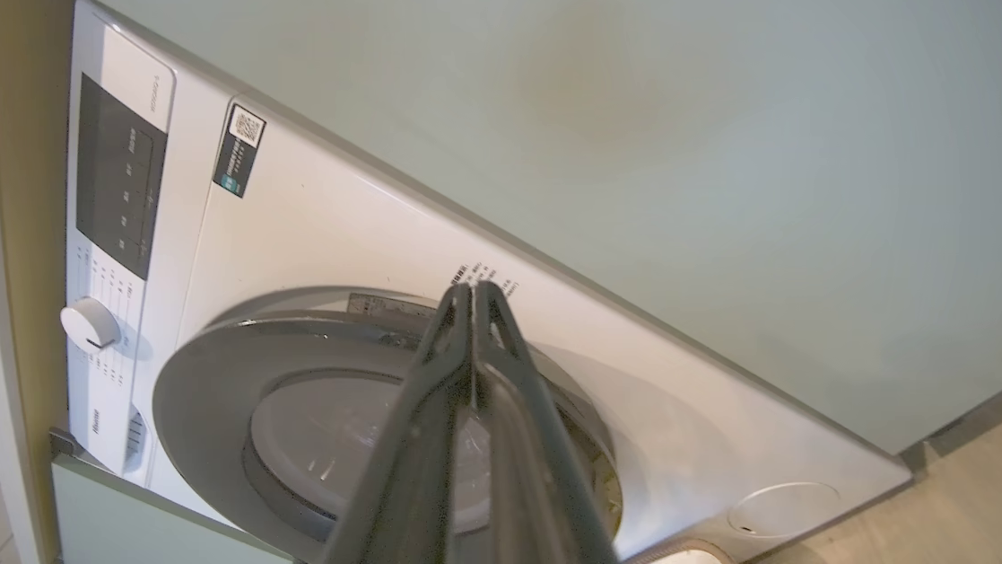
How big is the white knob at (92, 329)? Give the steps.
Real span ≈ 5.0 cm
Opposite edges: (78, 300), (102, 348)
Span in the image = √((102 - 78)² + (348 - 300)²) = 54 px
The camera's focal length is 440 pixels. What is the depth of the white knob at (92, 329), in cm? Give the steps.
Depth = focal length × real span / span in the image = 440 × 5.0 / 54 = 40.7 cm
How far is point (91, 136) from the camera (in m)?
0.310
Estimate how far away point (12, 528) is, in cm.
67.0
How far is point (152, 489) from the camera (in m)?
0.568
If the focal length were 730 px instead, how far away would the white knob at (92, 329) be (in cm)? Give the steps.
Depth = focal length × real span / span in the image = 730 × 5.0 / 54 = 67.6 cm
